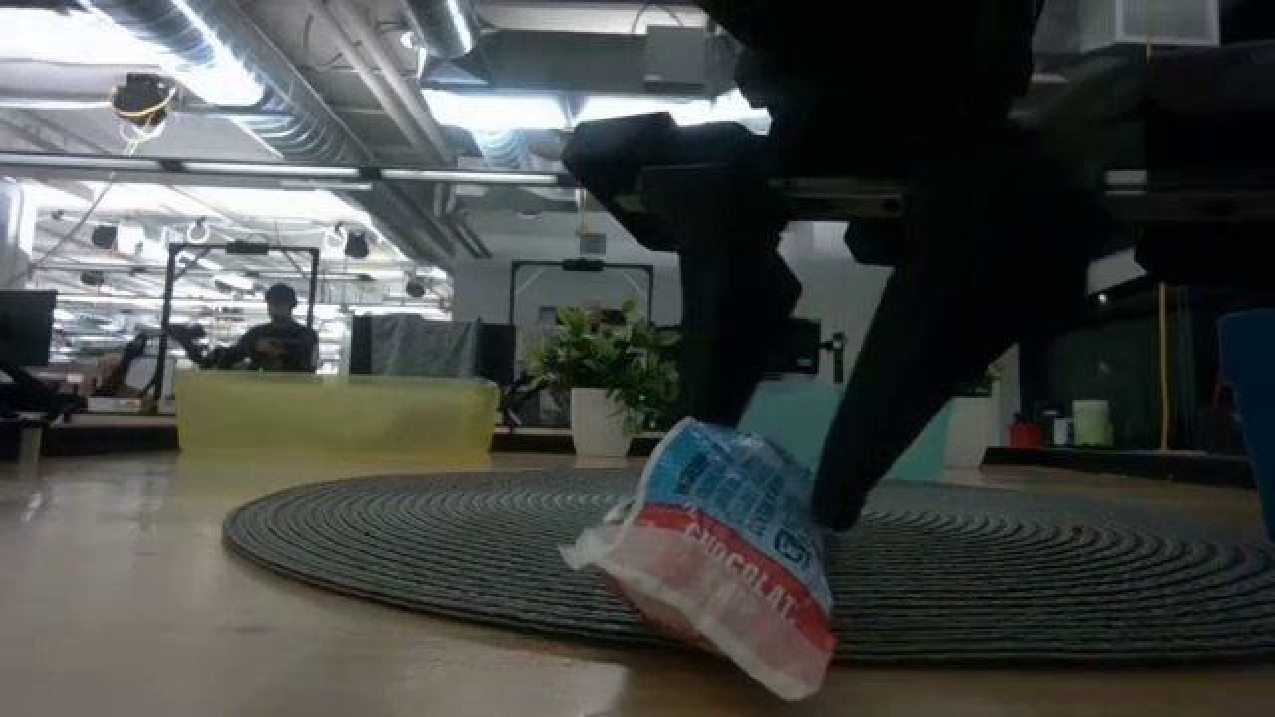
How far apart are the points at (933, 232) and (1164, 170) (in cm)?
4.5
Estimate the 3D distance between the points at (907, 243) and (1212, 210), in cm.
5.5
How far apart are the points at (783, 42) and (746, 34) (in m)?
0.01
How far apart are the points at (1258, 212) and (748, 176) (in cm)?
10.7
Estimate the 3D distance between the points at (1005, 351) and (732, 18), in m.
0.10
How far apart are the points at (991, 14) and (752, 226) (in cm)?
7.0
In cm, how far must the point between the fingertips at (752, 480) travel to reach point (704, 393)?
2.5
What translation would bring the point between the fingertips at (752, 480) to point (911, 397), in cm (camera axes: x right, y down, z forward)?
3.2, -2.1, -1.4
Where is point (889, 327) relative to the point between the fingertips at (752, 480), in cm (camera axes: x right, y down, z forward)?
2.6, -3.5, -1.6
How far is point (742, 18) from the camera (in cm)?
15.0
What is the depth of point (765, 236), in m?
0.19
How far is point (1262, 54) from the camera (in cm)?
10.2
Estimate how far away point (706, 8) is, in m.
0.15
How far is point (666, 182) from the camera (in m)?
0.17
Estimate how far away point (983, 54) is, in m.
0.14
